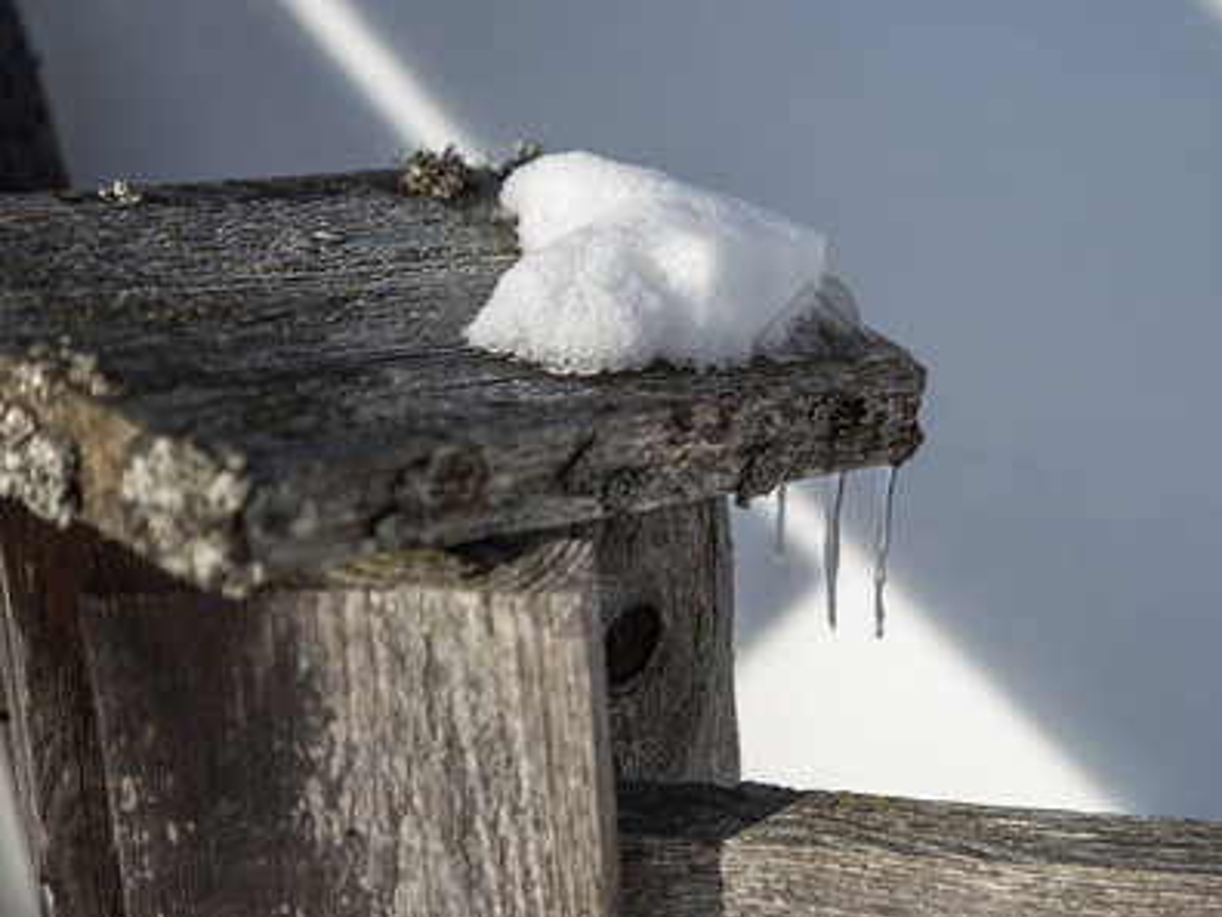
### The icicle seen at x=884, y=538: how wide? Answer in a sentence.
That'd be about 0.5 cm.

### How far is the weathered wood plank seen at x=671, y=643 away from the clump of snow seen at x=643, y=273? Tell me briefly.
21.8 cm or so.

